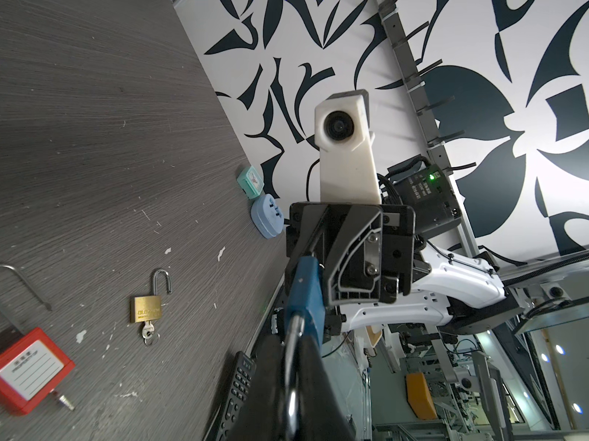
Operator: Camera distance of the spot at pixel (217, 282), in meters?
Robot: roughly 0.429 meters
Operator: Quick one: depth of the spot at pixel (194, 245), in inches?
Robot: roughly 16.1 inches
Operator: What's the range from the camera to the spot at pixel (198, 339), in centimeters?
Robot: roughly 35.9 centimeters
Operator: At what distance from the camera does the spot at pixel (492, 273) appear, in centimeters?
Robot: roughly 40.5 centimeters
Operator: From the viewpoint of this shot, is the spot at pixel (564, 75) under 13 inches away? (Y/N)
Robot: N
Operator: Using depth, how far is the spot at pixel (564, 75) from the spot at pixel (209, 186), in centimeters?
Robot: roughly 77.4 centimeters
